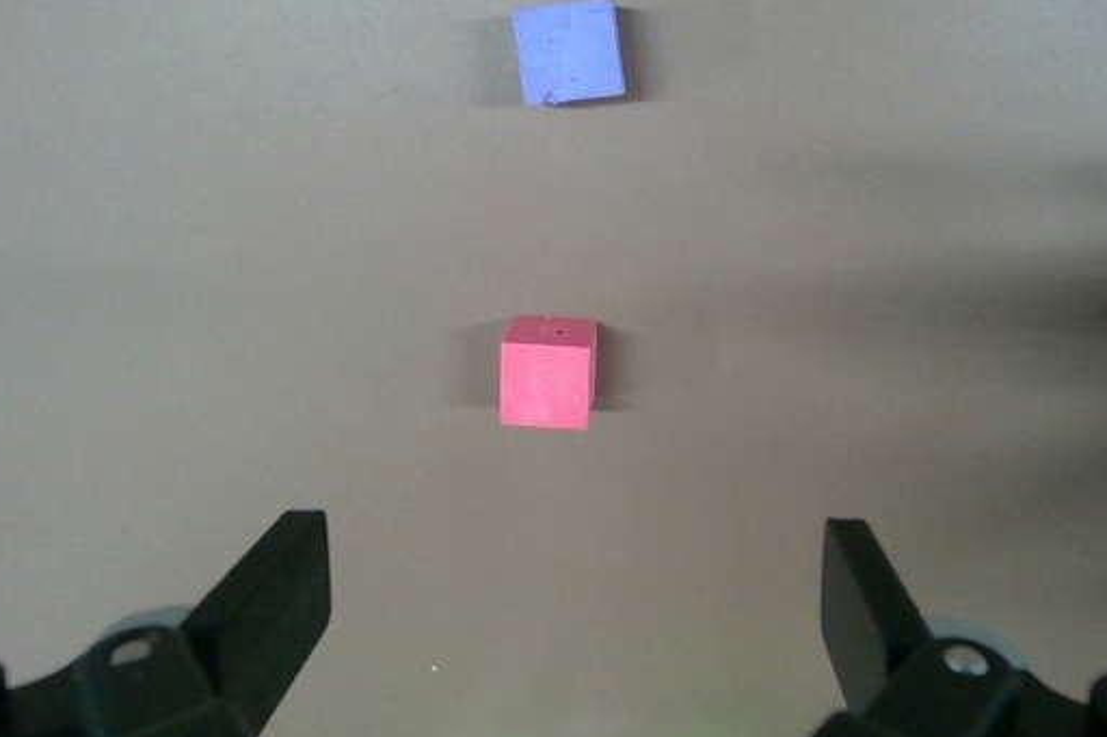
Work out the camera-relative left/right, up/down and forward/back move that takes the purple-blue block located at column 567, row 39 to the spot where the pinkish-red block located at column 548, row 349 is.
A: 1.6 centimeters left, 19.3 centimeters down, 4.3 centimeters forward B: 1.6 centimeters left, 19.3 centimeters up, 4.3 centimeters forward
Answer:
A: 1.6 centimeters left, 19.3 centimeters down, 4.3 centimeters forward
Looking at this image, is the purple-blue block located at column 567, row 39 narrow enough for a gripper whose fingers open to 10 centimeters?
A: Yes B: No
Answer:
A: Yes
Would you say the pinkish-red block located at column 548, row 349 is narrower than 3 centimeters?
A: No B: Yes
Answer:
A: No
